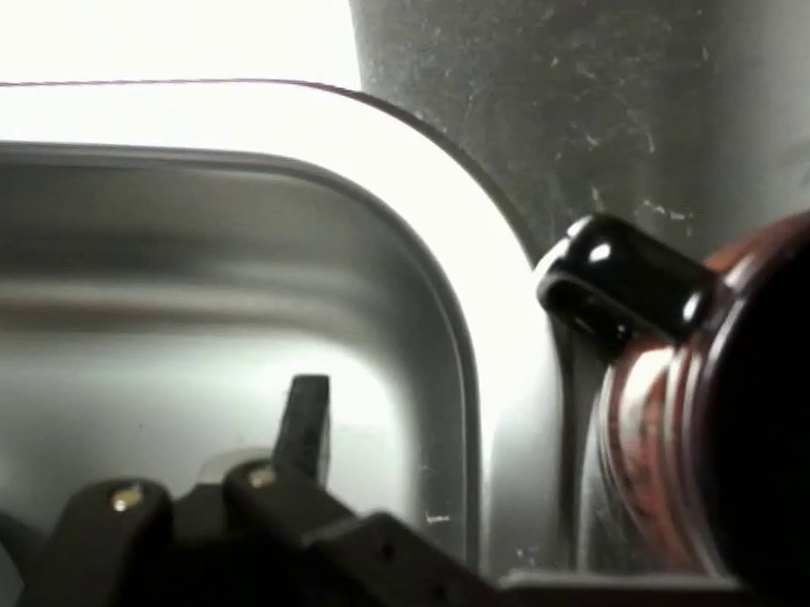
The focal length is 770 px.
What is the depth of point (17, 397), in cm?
41.6
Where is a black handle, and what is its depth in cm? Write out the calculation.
Position in the image: (625, 285)
Edges: (552, 250), (691, 331)
Span in the image = sqrt((691 - 552)^2 + (331 - 250)^2) = 161 px
Real span ≈ 3.1 cm
Depth = focal length * real span / span in the image = 770 * 3.1 / 161 = 14.8 cm
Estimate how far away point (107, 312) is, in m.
0.40
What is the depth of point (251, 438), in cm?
39.0
